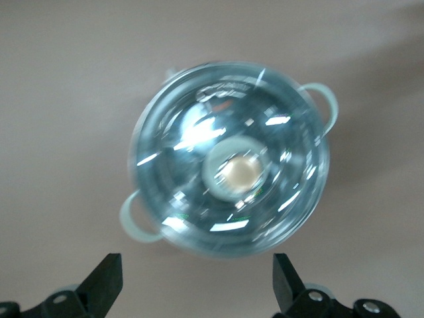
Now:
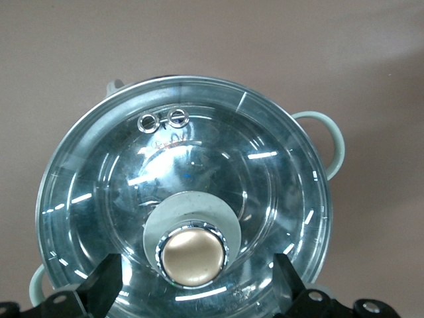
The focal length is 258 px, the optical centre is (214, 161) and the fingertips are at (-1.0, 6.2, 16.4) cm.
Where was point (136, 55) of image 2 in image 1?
[176, 48]
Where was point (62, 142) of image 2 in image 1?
[146, 111]
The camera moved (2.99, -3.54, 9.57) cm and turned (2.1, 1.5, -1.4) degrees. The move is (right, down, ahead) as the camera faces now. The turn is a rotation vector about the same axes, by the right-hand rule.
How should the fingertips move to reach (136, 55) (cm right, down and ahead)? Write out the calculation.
Same point in image 1: (176, 48)
Lens distortion: small
Corrected for the turn = (176, 48) rotated by (-2.1, -1.5, 1.4) degrees = (172, 58)
Disparity in x = 172 − 136 = 36 px
Pixels from centre = 172 − 214 = -42 px
Depth = (focal length × move right − pixels from centre × move ahead) / disparity = (258 × 2.99 − (-42) × 9.57) / 36 = (771.42 − (-401.94)) / 36 = 1173.36 / 36 = 32.6 cm
Right of the camera ≈ -9.9 cm
Down from the camera ≈ -13.5 cm
From the fingertips = (right, down, depth) − fingertips = (-9.9, -13.5, 32.6) − (-1.0, 6.2, 16.4) = (-8.9, -19.7, 16.2) cm
Would closing now pinch that exact spot? no
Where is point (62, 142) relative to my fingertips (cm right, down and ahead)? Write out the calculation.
Same point in image 1: (146, 111)
Lens distortion: small
Corrected for the turn = (146, 111) rotated by (-2.1, -1.5, 1.4) degrees = (140, 119)
Disparity in x = 140 − 62 = 78 px
Pixels from centre = 140 − 214 = -74 px
Depth = (focal length × move right − pixels from centre × move ahead) / disparity = (258 × 2.99 − (-74) × 9.57) / 78 = (771.42 − (-708.18)) / 78 = 1479.6 / 78 = 19.0 cm
Right of the camera = (x − centre x) × depth / focal length = (62 − 214) × 19.0 / 258 = -11.2 cm
Down from the camera = (y − centre y) × depth / focal length = (142 − 161) × 19.0 / 258 = -1.4 cm
From the fingertips = (right, down, depth) − fingertips = (-11.2, -1.4, 19.0) − (-1.0, 6.2, 16.4) = (-10.2, -7.6, 2.6) cm
Would closing now pinch that exact spot? no
